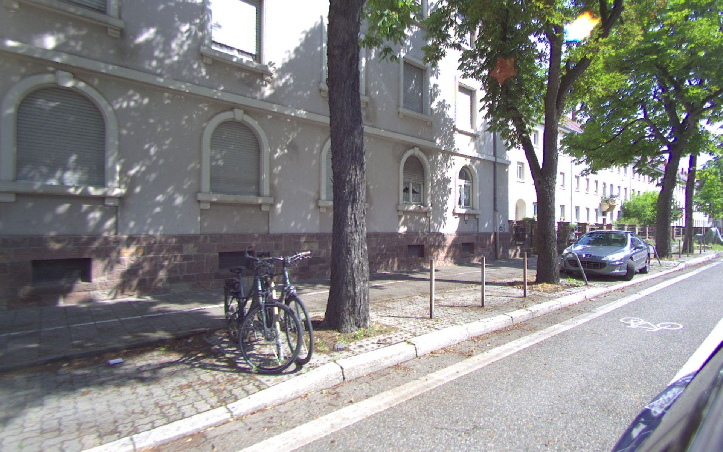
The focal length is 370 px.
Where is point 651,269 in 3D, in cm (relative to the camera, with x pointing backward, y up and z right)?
(-1303, -160, 1028)

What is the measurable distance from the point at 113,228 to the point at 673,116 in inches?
856

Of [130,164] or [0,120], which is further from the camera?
[130,164]

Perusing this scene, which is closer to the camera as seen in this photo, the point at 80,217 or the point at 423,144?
the point at 80,217

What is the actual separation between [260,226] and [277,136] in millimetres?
2135

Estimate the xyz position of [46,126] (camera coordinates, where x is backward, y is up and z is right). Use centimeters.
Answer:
(-637, 156, -528)

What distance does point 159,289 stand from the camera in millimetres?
7303

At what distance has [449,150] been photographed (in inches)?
528

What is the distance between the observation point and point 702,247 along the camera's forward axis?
24461 millimetres

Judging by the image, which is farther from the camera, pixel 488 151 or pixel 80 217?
pixel 488 151

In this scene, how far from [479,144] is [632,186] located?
45.7m

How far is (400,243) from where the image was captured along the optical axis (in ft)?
38.3

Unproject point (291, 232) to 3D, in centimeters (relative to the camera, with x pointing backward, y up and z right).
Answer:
(-922, -26, -160)

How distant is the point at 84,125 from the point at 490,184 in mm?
13464

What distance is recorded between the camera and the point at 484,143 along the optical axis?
14982 millimetres

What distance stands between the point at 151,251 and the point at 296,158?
387 centimetres

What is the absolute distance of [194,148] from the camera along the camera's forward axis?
7.82 metres

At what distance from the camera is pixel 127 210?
7.01m

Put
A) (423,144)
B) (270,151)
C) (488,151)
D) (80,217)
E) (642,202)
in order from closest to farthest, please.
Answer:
(80,217) < (270,151) < (423,144) < (488,151) < (642,202)

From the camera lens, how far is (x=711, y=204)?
2876 centimetres

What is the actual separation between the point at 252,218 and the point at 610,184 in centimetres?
4652

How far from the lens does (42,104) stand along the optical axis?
6337mm

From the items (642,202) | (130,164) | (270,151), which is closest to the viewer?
(130,164)
